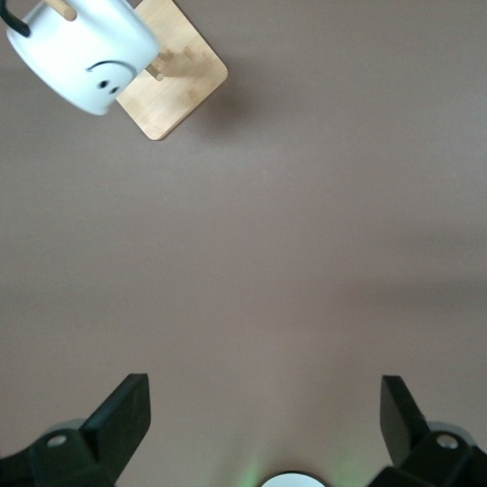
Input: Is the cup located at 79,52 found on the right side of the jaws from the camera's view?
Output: no
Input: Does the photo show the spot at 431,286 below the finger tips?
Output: No.
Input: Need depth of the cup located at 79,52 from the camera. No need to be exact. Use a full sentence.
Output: The cup located at 79,52 lies at roughly 12 in from the camera.
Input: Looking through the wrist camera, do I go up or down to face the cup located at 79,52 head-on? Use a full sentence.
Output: The gripper, to aim squarely at the cup located at 79,52, must move in the image up.
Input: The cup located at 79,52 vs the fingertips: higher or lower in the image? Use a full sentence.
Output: The cup located at 79,52 is higher in the image.
